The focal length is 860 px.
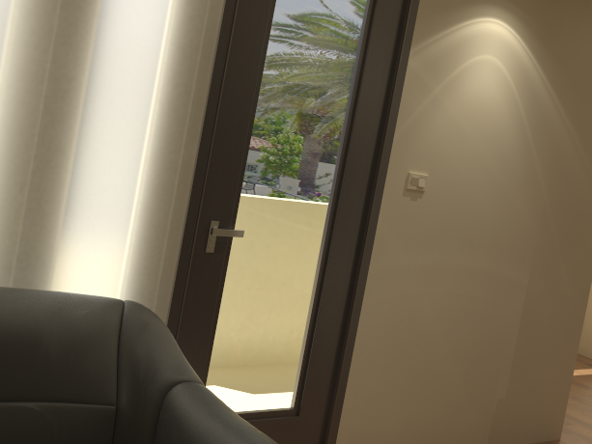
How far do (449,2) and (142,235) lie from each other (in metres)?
1.84

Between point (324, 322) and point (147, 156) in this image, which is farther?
point (324, 322)

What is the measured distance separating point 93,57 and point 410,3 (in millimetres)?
1537

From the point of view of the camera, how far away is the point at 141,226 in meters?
3.27

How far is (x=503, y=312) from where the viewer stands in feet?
15.3

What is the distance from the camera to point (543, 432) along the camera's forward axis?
5.09 m

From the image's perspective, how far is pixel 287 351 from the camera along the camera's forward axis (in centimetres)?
390

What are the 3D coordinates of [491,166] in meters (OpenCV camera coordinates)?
(1.01, -0.29, 4.38)

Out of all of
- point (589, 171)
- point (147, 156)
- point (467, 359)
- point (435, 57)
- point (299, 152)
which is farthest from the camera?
point (589, 171)

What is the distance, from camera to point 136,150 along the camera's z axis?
320 centimetres

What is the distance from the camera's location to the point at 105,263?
3.22m

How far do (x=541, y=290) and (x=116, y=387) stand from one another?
2.78 m

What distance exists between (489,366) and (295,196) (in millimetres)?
1669

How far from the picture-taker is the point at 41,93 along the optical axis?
2952 millimetres

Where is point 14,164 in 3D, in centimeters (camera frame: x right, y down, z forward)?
(-95, -20, 295)

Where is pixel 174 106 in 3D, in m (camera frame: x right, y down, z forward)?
(-0.46, -0.44, 3.25)

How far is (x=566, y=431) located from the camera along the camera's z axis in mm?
5385

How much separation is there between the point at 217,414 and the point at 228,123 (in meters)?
1.22

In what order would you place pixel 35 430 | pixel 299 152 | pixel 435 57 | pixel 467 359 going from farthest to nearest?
pixel 467 359 > pixel 435 57 > pixel 299 152 > pixel 35 430

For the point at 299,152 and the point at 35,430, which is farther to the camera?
the point at 299,152

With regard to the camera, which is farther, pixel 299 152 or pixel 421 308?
pixel 421 308

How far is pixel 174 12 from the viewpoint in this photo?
317 centimetres

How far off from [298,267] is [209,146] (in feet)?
2.52
